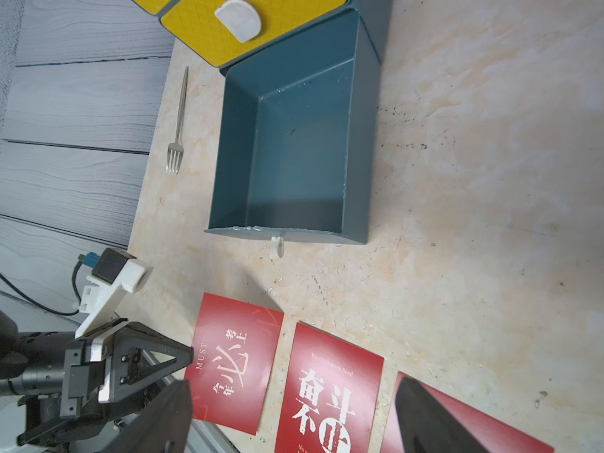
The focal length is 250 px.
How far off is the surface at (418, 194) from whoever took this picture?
235 mm.
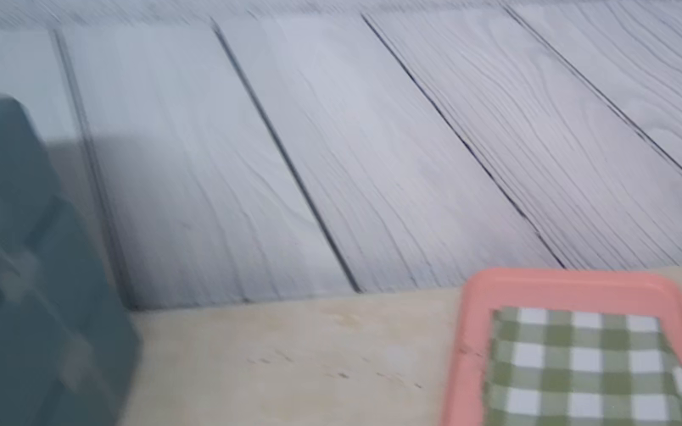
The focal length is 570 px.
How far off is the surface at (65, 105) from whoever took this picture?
606 mm.
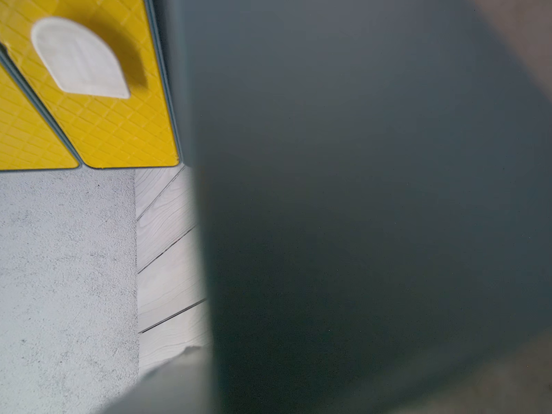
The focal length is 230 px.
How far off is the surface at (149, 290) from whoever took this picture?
560 mm.
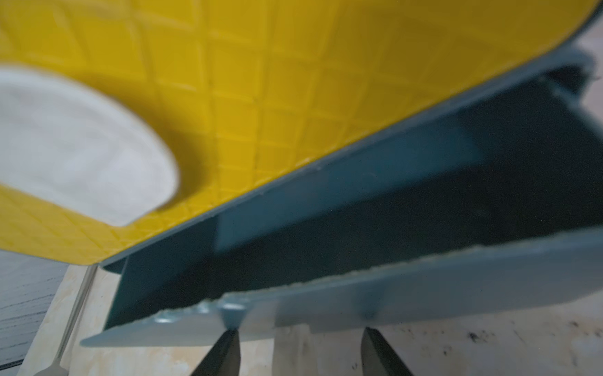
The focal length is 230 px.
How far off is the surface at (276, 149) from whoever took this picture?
60 mm.
